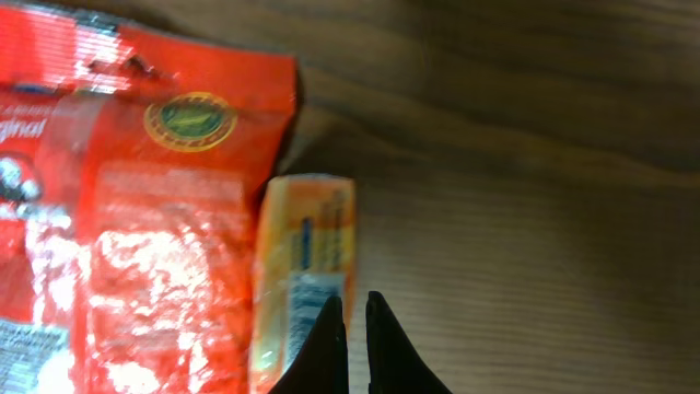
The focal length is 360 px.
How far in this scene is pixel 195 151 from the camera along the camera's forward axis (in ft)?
0.390

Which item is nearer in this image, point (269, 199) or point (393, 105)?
point (269, 199)

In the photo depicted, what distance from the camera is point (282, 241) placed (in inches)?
3.97

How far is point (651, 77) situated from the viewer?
0.162 m

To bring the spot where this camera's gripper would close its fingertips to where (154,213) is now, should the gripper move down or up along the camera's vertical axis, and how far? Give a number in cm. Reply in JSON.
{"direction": "up", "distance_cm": 2.9}

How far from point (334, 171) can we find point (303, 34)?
5.8 centimetres

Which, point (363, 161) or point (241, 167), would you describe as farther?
point (363, 161)

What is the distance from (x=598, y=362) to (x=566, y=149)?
0.339ft

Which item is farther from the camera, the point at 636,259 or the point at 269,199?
the point at 636,259

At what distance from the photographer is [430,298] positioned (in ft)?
0.520

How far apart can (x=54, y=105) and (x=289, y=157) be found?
0.082m

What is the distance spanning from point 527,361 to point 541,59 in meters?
0.139

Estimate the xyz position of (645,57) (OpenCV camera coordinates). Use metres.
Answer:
(0.137, -0.063, 0.162)

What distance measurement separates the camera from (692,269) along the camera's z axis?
0.556 ft

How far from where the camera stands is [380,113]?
0.152 m

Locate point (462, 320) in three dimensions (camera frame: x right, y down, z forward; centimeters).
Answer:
(5.2, 5.7, 16.1)

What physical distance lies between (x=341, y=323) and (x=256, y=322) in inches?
1.67

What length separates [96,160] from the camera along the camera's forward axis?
4.35 inches

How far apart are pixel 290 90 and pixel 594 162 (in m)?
0.141

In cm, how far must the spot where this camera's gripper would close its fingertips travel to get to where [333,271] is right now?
1.5

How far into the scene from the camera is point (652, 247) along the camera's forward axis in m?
0.167

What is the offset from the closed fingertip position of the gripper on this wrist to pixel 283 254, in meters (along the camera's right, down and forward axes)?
(-0.018, -0.018, 0.006)

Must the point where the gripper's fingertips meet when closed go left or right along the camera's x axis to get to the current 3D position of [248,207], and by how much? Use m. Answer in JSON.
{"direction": "left", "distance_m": 0.034}

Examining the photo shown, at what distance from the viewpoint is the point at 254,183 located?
4.92 inches

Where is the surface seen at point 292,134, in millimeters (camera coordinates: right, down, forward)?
(-23, -26, 149)
